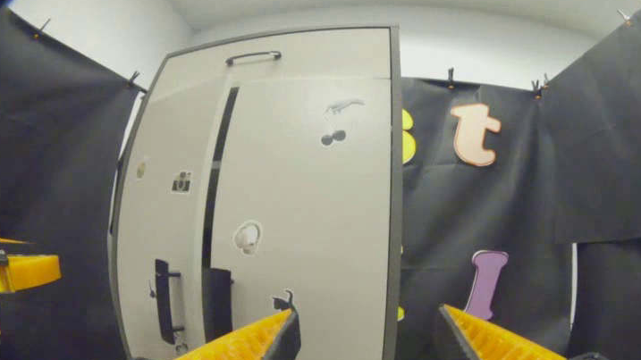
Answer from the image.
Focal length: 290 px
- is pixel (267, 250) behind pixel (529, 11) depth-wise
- No.
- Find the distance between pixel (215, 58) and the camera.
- It's about 59.7 centimeters away.
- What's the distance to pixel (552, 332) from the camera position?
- Roughly 59.6 centimeters.
